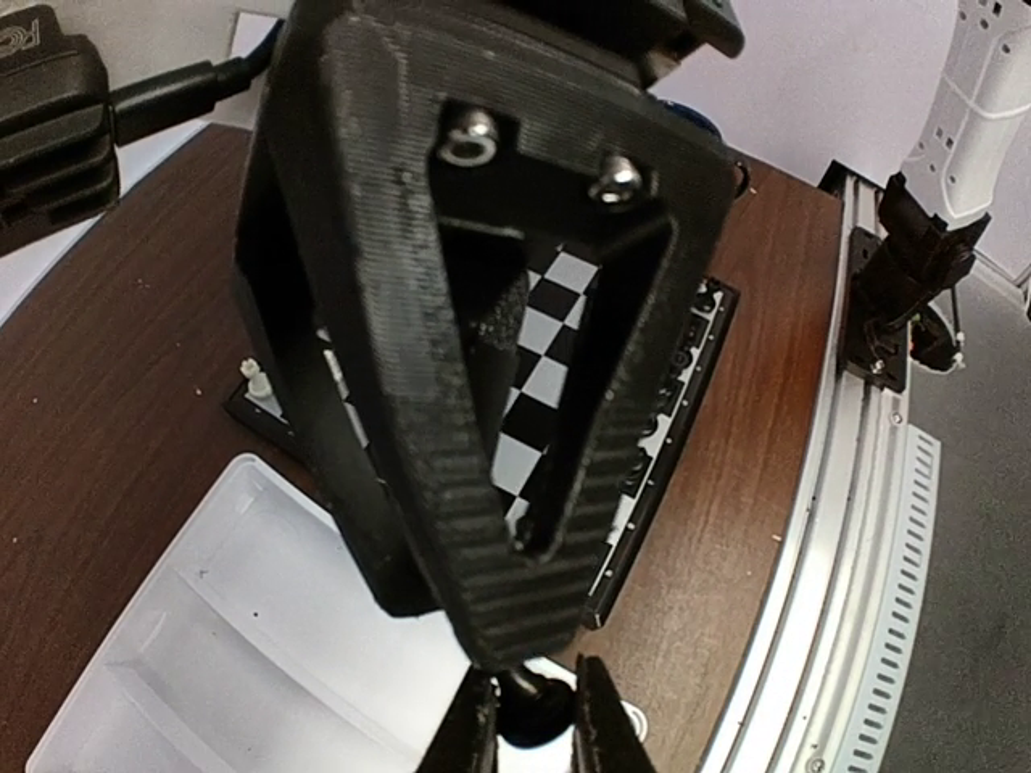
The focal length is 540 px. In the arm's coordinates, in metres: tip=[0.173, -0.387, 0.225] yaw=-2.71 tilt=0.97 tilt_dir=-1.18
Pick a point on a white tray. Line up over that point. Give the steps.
White tray: pixel (252, 659)
Going straight down, the gripper lands at: (535, 683)
Offset right in the image ≈ -0.151 m
Offset up in the image ≈ 0.002 m
Image right, in the arm's axes = (cos(yaw), sin(yaw)) = (cos(-2.71), sin(-2.71)) = (-0.908, -0.418)
Image up, in the arm's axes = (-sin(yaw), cos(yaw)) = (0.418, -0.908)
Move = offset right × image right + offset up × image up = -0.151 × (-0.908, -0.418) + 0.002 × (0.418, -0.908) = (0.138, 0.061) m
Goal = tip + move = (0.173, -0.387) + (0.138, 0.061) = (0.311, -0.326) m
Length of the move = √(0.138² + 0.061²) = 0.151 m
Lined up to begin with (within 0.02 m)? 0.151 ≥ 0.02, so no
